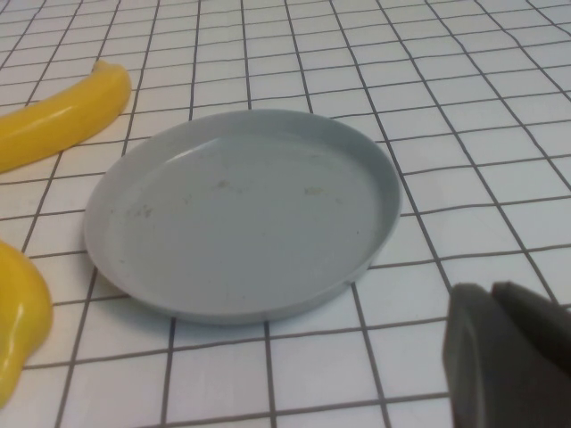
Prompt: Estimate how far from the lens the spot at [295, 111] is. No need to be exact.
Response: Around 381 millimeters.

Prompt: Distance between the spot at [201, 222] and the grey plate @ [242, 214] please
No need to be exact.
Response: That's roughly 26 millimeters.

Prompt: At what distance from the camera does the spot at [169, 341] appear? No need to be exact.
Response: Close to 267 millimeters.

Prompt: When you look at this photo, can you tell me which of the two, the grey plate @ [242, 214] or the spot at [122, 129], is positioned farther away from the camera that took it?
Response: I think the spot at [122, 129].

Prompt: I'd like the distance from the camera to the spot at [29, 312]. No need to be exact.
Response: It's roughly 259 millimeters from the lens.

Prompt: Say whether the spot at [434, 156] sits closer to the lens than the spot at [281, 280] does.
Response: no

